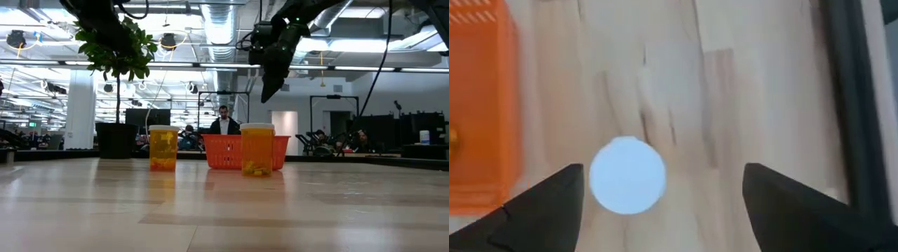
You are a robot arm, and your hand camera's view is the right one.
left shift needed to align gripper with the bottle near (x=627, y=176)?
Yes.
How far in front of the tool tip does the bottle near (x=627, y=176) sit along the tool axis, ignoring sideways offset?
8.4 centimetres from the fingertips.
